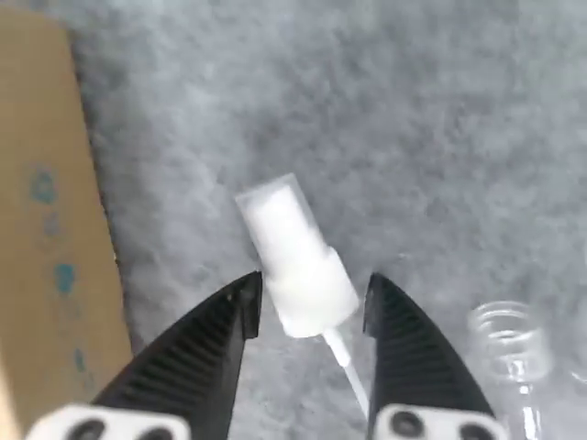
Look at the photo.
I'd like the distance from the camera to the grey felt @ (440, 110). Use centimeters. Around 11.3 centimeters
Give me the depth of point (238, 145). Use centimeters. Around 11.9 centimeters
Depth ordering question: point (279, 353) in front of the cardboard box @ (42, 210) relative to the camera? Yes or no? No
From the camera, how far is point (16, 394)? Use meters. Around 0.085 meters
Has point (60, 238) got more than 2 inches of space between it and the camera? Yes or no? Yes
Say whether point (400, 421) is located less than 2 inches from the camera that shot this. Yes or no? No
